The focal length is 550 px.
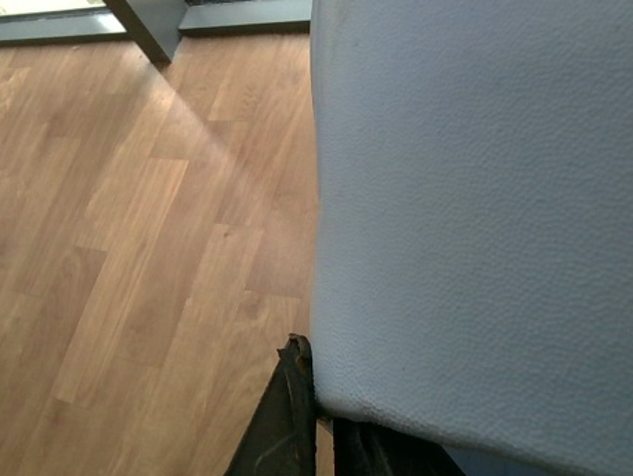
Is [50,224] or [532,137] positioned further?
[50,224]

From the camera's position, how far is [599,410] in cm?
6.2

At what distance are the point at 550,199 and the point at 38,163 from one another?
1333 mm

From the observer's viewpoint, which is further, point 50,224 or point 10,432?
point 50,224

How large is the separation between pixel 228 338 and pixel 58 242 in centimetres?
46.2

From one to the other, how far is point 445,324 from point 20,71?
164.5 cm

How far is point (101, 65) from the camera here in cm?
129.6

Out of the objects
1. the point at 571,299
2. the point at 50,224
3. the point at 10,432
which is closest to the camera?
the point at 571,299

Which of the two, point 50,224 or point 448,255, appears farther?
point 50,224

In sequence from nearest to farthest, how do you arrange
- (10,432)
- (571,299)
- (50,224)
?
(571,299) < (10,432) < (50,224)

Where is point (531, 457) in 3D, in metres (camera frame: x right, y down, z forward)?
(0.024, 0.025, 0.065)

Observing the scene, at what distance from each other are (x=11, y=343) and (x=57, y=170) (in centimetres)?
39.4

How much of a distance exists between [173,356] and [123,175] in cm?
42.5

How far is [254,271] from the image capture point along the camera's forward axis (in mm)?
899

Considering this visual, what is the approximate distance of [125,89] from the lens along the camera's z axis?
1.224 metres

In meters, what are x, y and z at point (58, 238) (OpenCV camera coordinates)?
(-0.524, 0.002, 1.078)

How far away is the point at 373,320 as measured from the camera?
7.5cm

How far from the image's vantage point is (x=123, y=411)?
0.855 meters

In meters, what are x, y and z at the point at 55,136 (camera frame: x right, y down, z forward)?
(-0.607, -0.237, 1.234)

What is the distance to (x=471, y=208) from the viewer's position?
0.069 meters

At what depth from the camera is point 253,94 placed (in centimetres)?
108.2

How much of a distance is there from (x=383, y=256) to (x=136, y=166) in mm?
1102

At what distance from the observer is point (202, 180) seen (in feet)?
3.360
